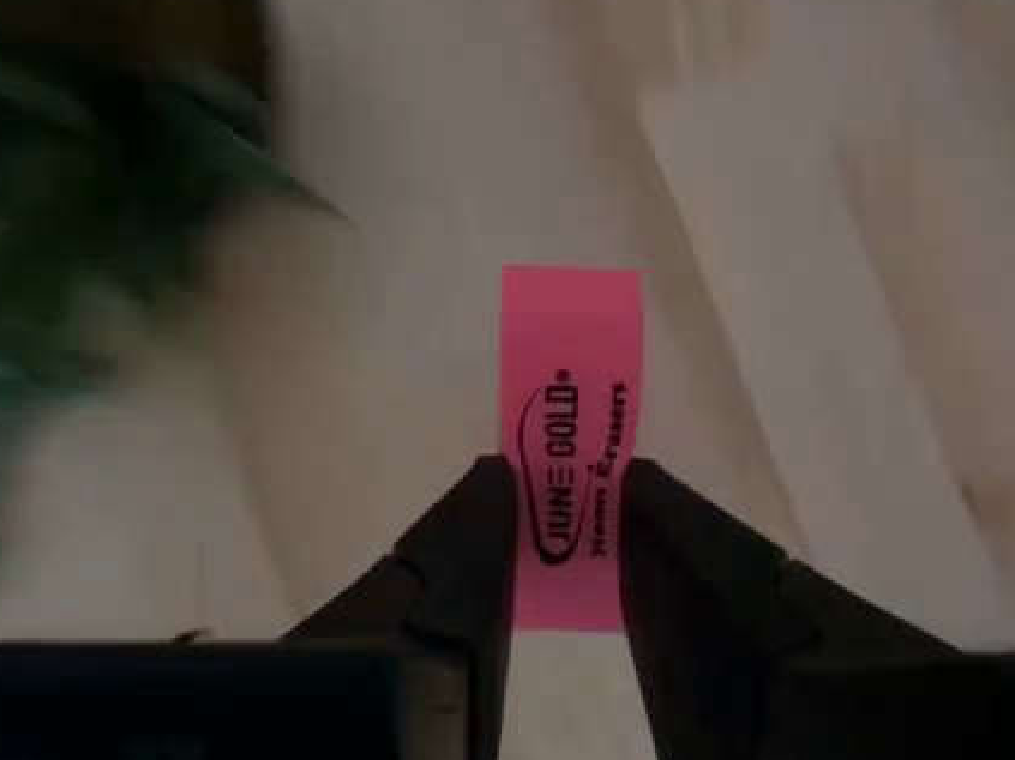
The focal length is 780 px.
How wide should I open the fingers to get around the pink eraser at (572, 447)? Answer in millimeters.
17 millimetres
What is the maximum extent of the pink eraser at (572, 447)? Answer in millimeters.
51 millimetres
